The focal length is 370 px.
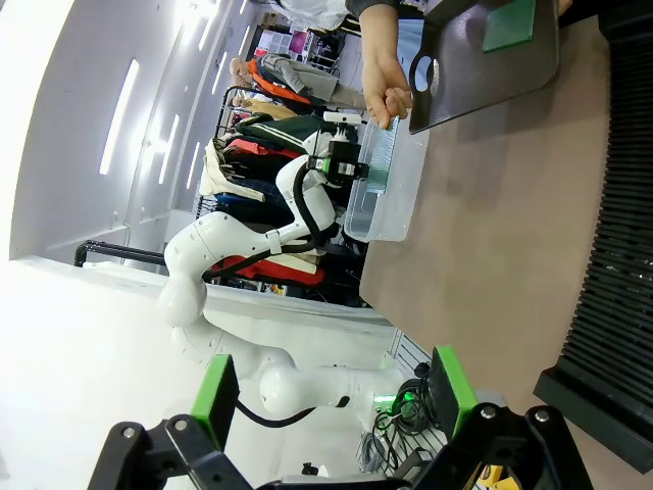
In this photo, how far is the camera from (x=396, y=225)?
826 mm

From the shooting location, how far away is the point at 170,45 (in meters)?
3.693

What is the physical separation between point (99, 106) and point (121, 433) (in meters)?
3.140

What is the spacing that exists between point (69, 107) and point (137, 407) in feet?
6.542

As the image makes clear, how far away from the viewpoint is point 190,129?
6.130 m

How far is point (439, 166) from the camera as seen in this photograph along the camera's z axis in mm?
762

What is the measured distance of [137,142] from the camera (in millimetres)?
3675

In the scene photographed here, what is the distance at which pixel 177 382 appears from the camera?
6.258 feet

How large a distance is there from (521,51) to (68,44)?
2.413 metres

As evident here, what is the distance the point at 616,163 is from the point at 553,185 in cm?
12.3

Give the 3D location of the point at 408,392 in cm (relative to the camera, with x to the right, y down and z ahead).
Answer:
(21.5, 36.6, 90.9)

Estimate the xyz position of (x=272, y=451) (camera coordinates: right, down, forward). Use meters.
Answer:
(-0.347, 1.267, 2.107)

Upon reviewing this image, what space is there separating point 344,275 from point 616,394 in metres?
2.112

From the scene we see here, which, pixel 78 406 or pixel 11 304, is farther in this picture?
pixel 78 406

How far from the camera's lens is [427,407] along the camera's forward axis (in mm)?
803

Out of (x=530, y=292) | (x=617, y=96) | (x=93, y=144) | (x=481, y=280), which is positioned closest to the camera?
(x=617, y=96)

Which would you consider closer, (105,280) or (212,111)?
(105,280)

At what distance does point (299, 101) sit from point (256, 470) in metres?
3.066

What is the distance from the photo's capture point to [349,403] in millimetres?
925

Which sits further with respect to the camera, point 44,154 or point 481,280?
point 44,154

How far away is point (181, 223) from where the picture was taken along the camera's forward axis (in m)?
6.361

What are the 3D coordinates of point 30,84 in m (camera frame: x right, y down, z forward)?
(-1.689, -0.962, 1.429)

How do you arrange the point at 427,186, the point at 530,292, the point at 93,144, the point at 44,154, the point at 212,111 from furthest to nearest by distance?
the point at 212,111 → the point at 93,144 → the point at 44,154 → the point at 427,186 → the point at 530,292
